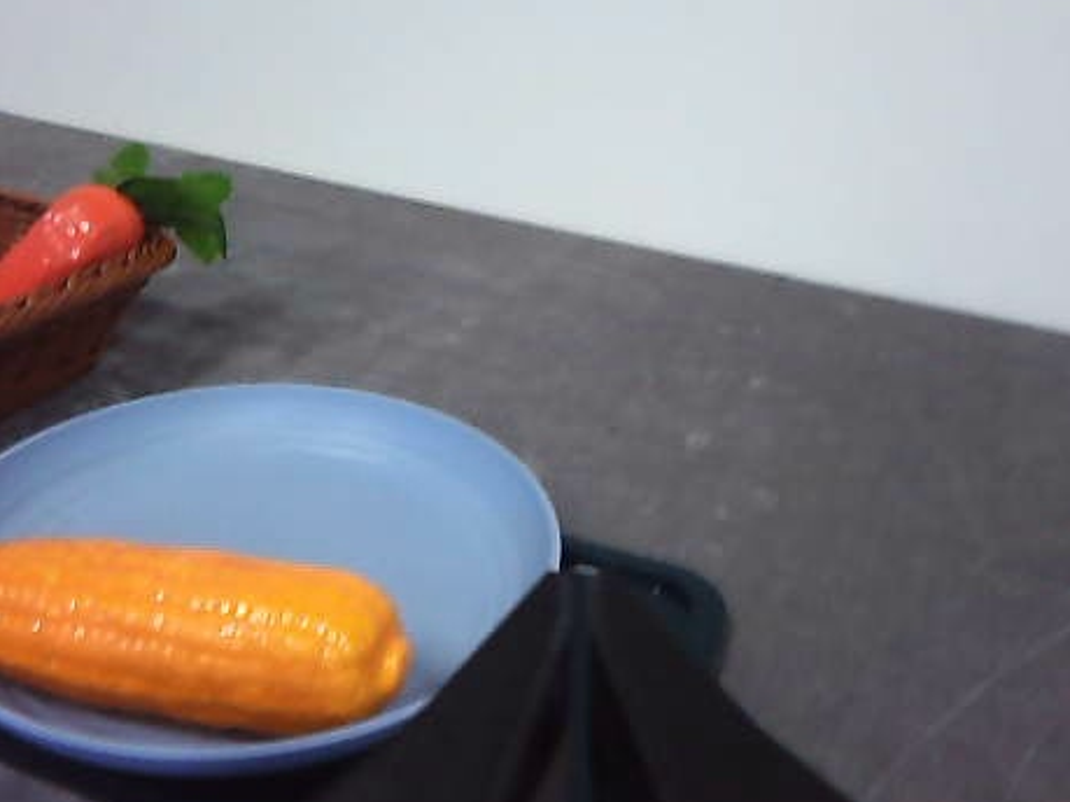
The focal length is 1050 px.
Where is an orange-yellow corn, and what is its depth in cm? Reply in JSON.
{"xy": [166, 628], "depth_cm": 27.6}
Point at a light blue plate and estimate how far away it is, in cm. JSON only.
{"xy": [301, 469], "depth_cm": 41.9}
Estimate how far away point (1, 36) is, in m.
0.870
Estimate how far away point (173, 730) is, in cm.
28.9
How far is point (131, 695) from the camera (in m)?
0.278
